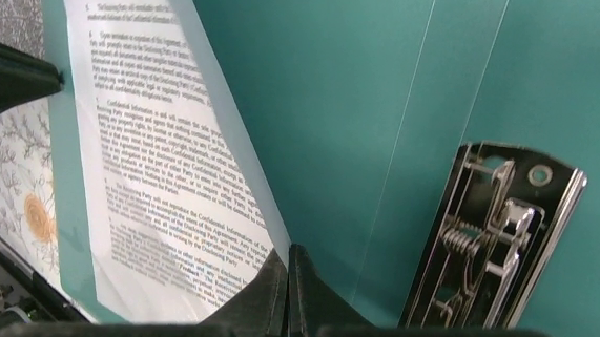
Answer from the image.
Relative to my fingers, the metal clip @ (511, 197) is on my right.
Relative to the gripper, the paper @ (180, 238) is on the left.
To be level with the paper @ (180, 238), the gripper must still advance 0.040 m.
